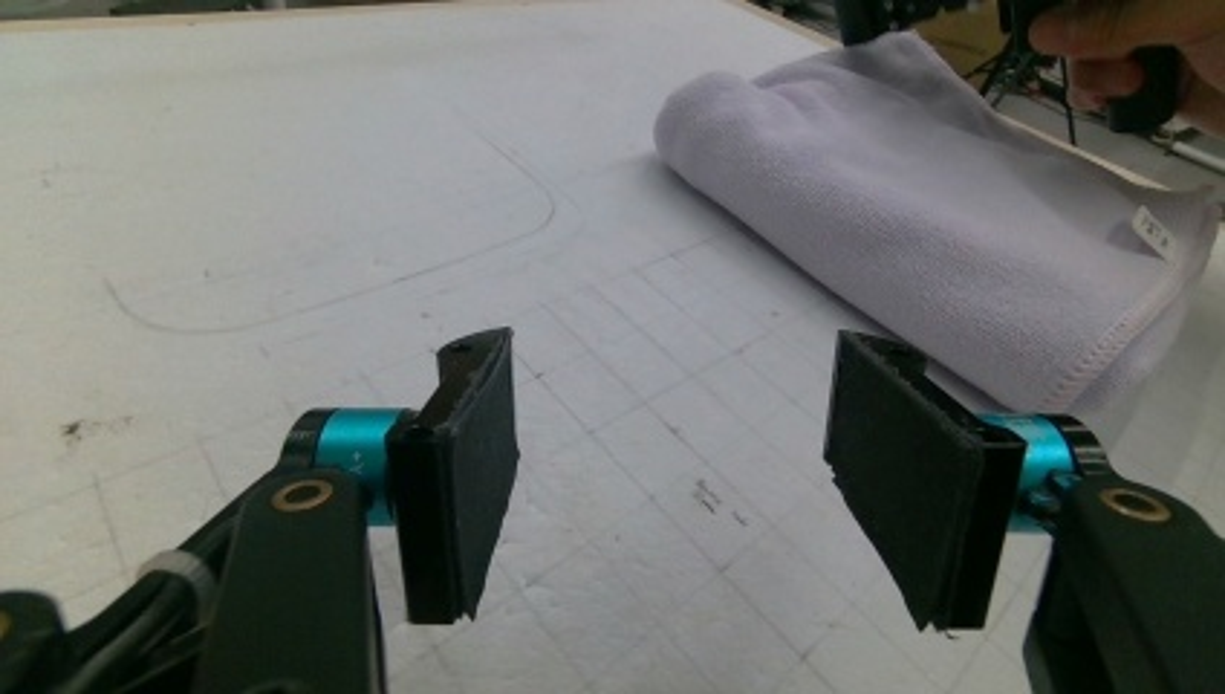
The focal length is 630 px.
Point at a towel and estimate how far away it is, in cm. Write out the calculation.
Pixel: (951, 224)
Endpoints: (696, 81), (1173, 335)
Size in pixels = √((1173 - 696)² + (335 - 81)²) = 540 px
Real size ≈ 18.5 cm
Depth = focal length · real size / size in pixels = 630 · 18.5 / 540 = 21.6 cm
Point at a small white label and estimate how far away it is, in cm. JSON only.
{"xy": [1159, 247], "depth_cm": 21.8}
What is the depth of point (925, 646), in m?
0.139
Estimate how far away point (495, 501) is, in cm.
9.1
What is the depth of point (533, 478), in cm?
15.3
